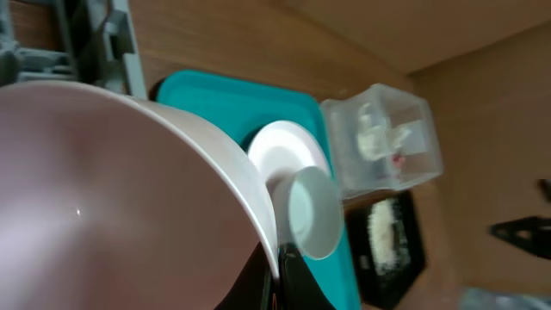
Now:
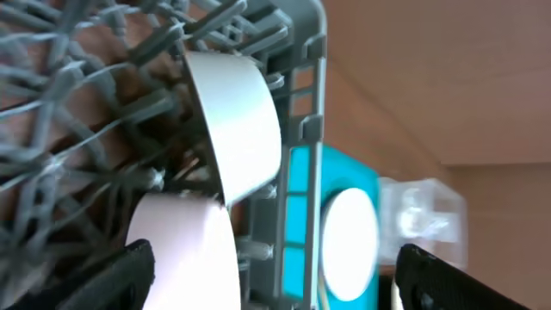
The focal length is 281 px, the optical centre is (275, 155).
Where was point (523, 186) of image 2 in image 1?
[489, 71]
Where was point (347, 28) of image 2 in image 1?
out of view
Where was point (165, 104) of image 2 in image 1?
out of view
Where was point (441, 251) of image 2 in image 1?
[413, 164]
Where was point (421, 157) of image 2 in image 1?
[372, 69]
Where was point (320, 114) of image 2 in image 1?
[121, 11]
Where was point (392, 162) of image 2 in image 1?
[334, 81]
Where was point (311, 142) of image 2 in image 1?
[121, 60]
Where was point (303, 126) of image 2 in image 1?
[111, 40]
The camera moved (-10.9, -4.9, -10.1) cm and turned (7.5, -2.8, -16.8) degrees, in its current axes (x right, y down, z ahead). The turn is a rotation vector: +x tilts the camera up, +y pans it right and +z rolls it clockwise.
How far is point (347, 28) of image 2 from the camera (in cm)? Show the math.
Same point in image 1: out of view, so can't triangulate
Depth: about 43.3 cm
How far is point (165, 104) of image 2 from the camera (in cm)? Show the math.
Same point in image 1: out of view, so can't triangulate
Depth: about 18.9 cm
